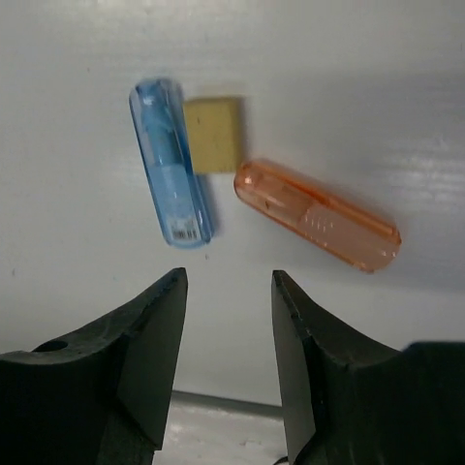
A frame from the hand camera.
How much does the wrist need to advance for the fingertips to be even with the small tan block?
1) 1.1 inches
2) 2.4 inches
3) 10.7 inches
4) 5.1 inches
2
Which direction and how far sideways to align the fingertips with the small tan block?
0.3 inches left
